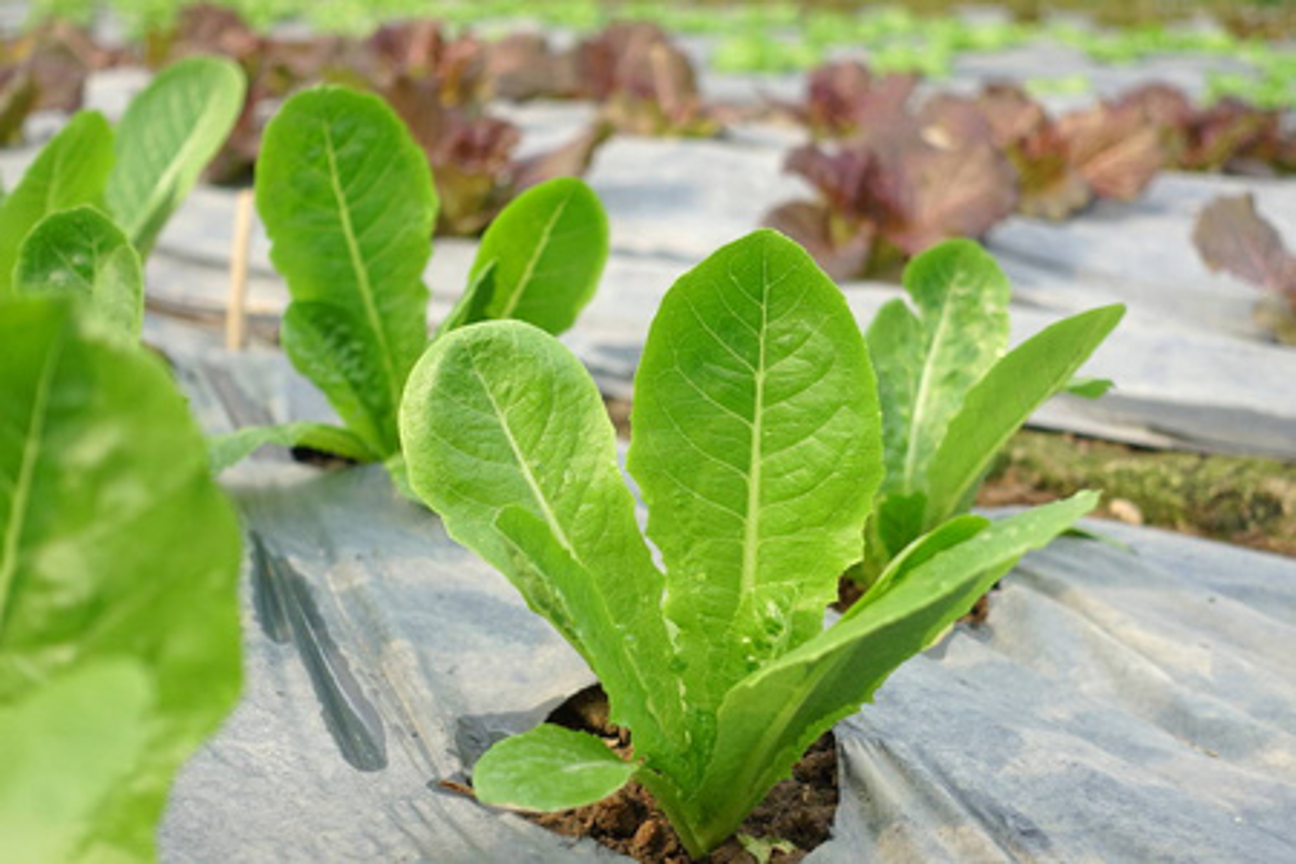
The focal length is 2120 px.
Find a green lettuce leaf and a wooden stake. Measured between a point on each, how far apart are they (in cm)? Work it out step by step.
Green lettuce leaf: pixel (756, 456), depth ≈ 64.3 cm
Wooden stake: pixel (240, 275), depth ≈ 103.5 cm
Gap across the image ≈ 24.6 cm
Depth gap = 103.5 - 64.3 = 39.2 cm
Total distance = √(gap across the image² + depth gap²) = √(24.6² + 39.2²) = 46.3 cm
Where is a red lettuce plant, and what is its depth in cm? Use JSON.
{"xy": [888, 182], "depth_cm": 116.6}
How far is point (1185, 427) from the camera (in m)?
0.998
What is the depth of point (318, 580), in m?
0.777
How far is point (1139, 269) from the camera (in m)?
1.213
